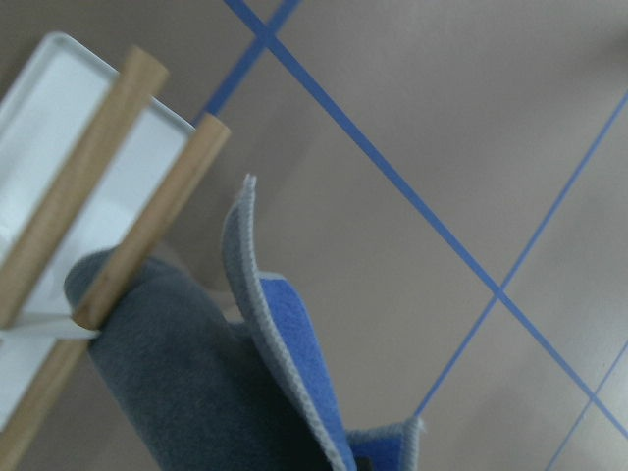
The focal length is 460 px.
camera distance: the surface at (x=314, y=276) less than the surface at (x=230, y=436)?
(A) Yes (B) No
B

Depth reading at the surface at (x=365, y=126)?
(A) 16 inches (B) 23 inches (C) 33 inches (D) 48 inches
A

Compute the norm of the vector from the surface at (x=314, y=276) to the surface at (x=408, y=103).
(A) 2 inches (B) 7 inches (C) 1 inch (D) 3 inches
B

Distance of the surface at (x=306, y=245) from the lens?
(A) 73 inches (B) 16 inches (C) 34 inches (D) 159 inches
B

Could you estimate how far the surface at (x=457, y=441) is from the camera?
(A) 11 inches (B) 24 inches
B

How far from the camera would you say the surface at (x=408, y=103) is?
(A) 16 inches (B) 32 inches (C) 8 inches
A

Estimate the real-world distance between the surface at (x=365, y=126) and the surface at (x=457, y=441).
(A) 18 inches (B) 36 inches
A

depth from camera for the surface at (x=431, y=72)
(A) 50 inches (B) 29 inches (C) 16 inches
C

